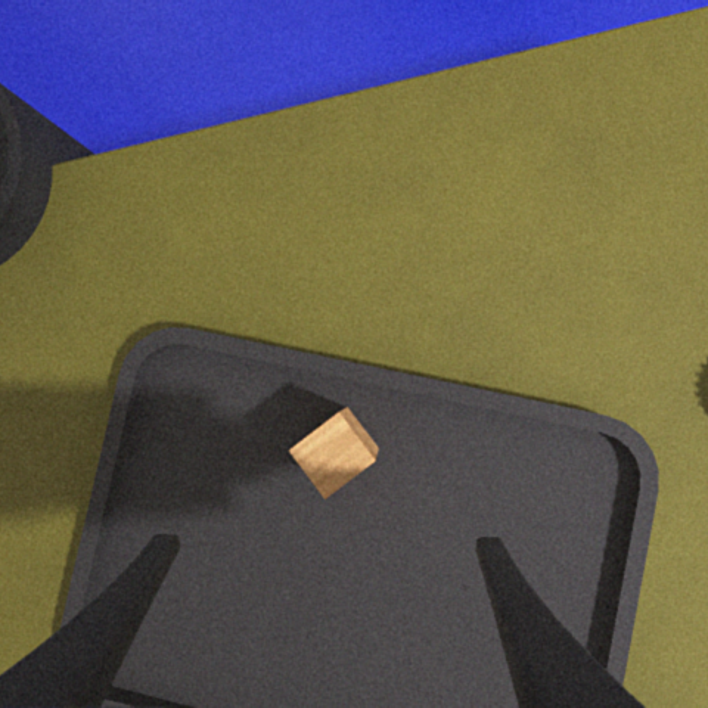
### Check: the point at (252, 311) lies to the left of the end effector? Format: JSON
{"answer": true}

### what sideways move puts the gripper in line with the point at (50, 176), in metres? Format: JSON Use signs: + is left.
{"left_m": 0.123}

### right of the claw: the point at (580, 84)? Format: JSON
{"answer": true}

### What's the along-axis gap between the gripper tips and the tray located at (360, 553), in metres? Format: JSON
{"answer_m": 0.050}

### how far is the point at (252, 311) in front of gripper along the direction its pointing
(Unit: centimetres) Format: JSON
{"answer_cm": 9.0}

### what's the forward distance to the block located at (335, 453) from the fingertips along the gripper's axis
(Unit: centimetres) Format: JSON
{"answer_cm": 3.9}

